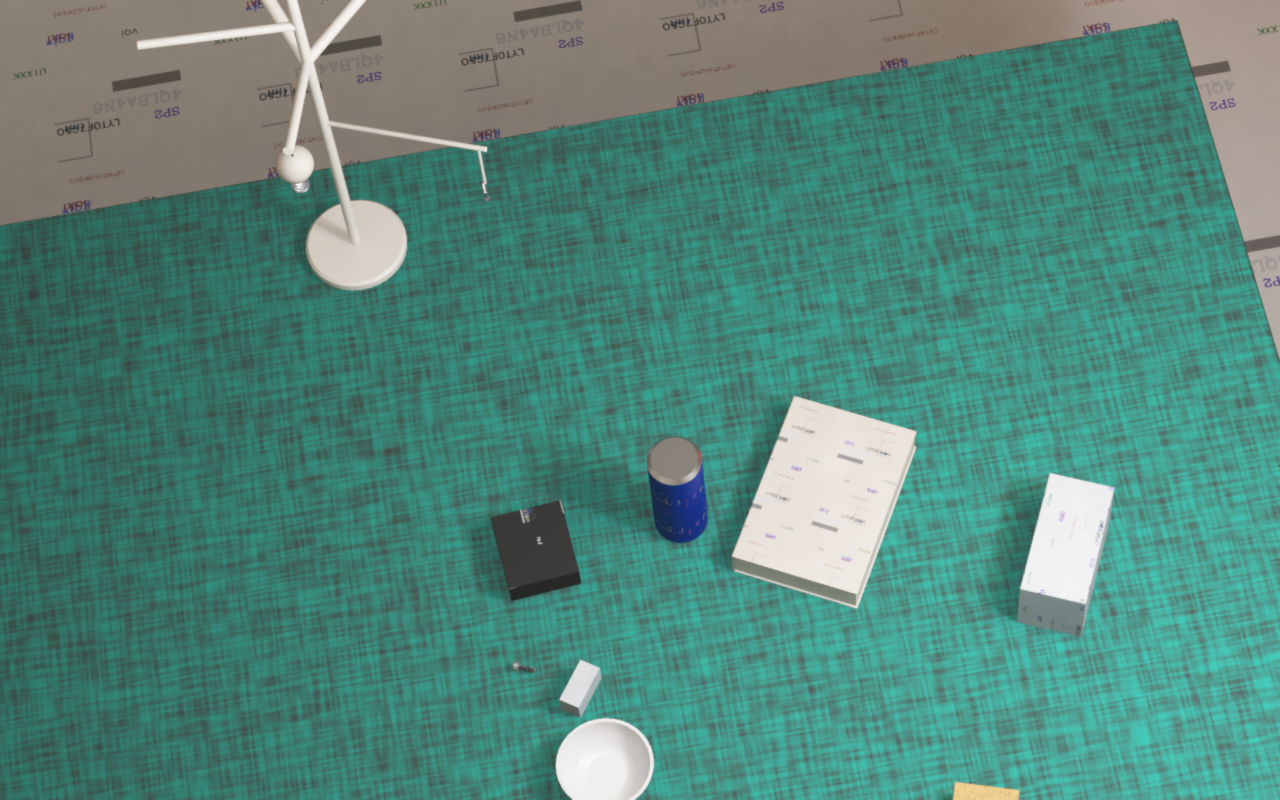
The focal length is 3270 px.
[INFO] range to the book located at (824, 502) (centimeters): 319
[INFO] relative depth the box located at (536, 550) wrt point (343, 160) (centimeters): -103
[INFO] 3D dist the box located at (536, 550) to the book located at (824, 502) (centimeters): 29
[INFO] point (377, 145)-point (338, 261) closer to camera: point (338, 261)
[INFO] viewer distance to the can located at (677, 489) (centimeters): 311
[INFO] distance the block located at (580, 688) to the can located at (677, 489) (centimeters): 21
